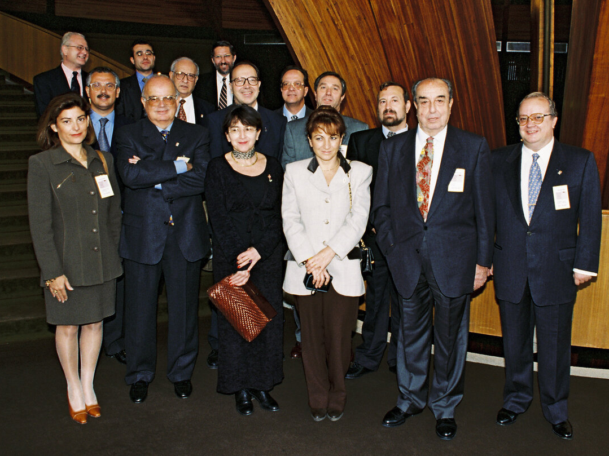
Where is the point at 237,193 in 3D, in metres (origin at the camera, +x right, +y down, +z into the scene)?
(-0.37, -0.19, 2.95)

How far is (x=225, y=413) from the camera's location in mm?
3085

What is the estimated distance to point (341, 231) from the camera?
285 centimetres

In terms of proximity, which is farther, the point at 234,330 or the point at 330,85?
the point at 330,85

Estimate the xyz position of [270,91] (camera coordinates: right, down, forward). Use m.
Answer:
(-0.67, -2.67, 10.60)

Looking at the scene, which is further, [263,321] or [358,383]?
[358,383]

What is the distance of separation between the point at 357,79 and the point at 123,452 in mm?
3407

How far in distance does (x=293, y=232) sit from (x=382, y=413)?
3.83 ft

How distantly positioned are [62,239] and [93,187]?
320 millimetres

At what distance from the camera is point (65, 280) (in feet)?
9.22

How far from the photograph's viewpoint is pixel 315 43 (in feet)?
15.4

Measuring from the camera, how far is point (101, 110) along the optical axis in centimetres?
374

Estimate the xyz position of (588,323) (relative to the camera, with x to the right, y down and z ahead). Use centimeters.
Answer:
(189, 64, 363)

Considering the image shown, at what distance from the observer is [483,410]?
3155mm

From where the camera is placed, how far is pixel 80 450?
2.69 meters

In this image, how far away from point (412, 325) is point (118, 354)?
2.12 m

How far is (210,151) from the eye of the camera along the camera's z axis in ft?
11.6

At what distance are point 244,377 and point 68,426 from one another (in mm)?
977

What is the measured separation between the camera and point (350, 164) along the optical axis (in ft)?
9.72

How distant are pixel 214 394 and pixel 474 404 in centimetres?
157

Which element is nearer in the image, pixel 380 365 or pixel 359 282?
pixel 359 282
